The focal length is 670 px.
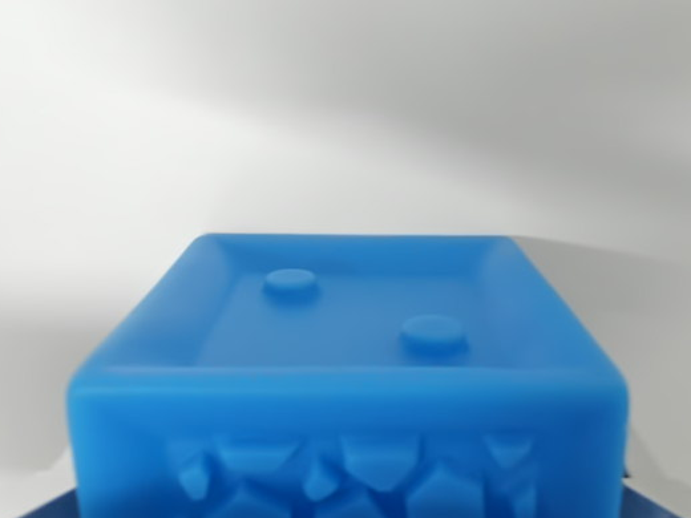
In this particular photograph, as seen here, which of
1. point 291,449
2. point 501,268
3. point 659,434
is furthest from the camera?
point 659,434

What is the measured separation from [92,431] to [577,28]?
0.087m

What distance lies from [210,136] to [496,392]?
66mm

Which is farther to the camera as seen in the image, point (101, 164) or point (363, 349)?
point (101, 164)

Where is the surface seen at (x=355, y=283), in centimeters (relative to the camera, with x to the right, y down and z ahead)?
(0.1, 0.4, 9.9)

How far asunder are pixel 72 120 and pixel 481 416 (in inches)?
3.19

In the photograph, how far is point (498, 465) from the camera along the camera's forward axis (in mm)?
69

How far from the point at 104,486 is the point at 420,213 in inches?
2.51

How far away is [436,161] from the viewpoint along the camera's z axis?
0.358 feet

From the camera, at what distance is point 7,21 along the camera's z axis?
10.6cm

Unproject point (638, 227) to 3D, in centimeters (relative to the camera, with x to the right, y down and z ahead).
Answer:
(4.9, -0.5, 11.1)

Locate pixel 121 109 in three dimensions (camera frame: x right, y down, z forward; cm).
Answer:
(-3.6, -2.4, 10.9)

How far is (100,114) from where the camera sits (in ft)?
0.360

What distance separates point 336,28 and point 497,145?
0.103ft

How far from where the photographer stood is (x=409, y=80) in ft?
0.347

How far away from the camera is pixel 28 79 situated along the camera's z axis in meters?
0.109

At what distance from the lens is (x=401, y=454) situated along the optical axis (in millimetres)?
69

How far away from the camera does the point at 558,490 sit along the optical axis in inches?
2.75

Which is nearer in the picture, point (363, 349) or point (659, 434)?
point (363, 349)

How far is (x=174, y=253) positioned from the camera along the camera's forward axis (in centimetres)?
11.6

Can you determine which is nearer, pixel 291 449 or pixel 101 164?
pixel 291 449

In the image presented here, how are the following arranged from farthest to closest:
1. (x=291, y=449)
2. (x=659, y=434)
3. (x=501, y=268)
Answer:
(x=659, y=434)
(x=501, y=268)
(x=291, y=449)
